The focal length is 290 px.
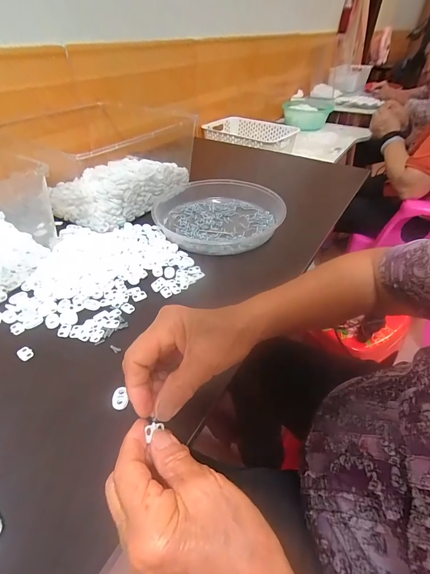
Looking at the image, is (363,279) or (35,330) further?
(35,330)

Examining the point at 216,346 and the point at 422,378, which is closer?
the point at 216,346

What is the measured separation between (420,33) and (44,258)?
6.843 feet

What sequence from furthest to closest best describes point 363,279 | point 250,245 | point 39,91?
point 39,91 > point 250,245 > point 363,279

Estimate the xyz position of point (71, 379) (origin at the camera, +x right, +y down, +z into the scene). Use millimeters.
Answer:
(-151, 97, 309)

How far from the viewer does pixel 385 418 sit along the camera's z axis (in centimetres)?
29.8

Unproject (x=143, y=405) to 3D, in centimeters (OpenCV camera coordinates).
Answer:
(-5.3, 8.8, 21.8)

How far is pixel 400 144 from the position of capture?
1.272 m

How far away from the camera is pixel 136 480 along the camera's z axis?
0.172 m

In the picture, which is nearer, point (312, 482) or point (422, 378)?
point (422, 378)

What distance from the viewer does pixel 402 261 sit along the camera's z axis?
0.291m

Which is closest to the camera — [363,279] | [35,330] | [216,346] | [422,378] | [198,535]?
[198,535]

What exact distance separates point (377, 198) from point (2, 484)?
1293mm

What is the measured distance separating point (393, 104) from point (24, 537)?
4.585 ft

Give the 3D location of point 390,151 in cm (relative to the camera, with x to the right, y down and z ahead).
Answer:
(76.1, -58.8, 127.4)

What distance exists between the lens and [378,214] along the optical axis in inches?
44.56

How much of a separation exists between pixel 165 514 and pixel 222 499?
0.033 meters

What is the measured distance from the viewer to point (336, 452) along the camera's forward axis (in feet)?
1.040

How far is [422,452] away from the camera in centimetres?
23.2

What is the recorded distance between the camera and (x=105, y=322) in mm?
366

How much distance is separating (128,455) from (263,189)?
1.710ft

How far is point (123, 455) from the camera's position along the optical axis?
0.193 meters

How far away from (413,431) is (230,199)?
50.4 cm
